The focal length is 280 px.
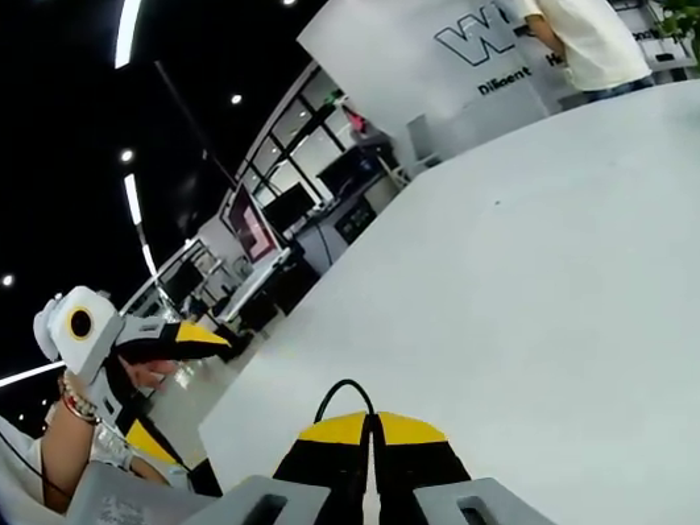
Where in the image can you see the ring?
(346, 383)

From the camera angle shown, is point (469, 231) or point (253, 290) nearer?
point (469, 231)

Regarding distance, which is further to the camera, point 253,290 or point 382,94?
point 382,94

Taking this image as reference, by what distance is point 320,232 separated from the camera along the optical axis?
2.148 meters

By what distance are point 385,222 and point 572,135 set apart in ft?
1.893

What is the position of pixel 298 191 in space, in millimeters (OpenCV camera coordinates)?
(-557, -756, 2896)

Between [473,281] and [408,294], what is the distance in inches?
4.10

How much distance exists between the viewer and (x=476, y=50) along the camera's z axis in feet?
5.357

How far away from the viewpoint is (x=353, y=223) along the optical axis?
228.8 centimetres

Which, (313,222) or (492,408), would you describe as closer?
(492,408)

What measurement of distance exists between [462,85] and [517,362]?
2417mm

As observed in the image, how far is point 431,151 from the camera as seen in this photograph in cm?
213.6

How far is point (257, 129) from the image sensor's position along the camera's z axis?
145.48 inches

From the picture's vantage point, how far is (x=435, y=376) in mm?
229

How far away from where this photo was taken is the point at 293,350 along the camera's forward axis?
487mm

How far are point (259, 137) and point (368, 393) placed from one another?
4.401m

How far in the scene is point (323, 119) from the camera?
350.6 centimetres

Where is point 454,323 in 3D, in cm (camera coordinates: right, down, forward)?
(10.8, 6.4, 27.1)
